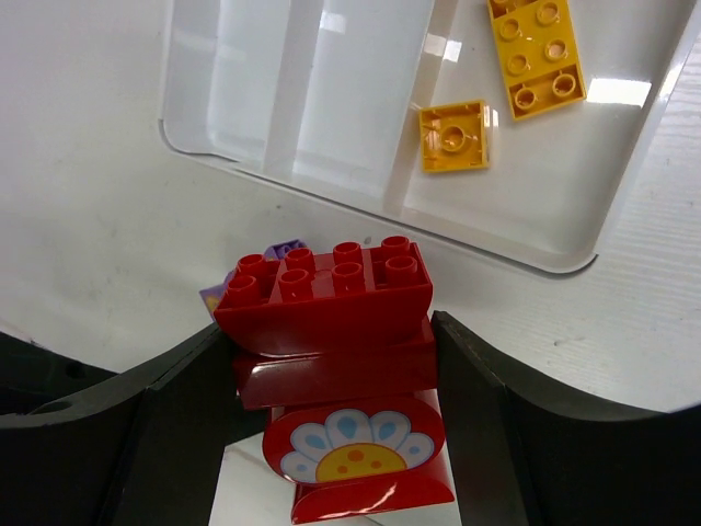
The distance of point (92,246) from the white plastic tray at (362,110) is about 304 mm.
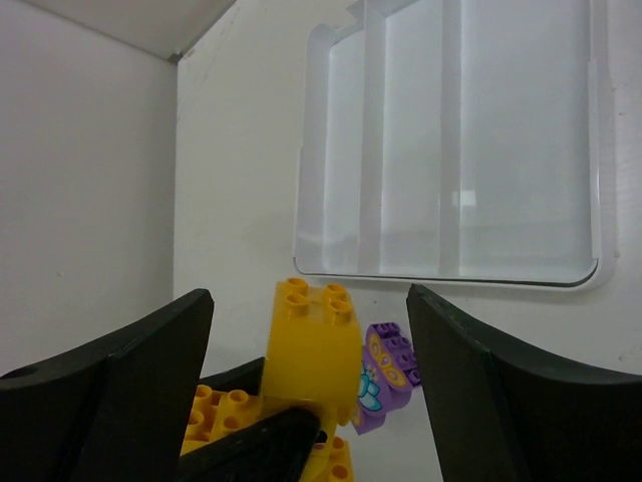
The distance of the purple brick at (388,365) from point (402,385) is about 19 mm.
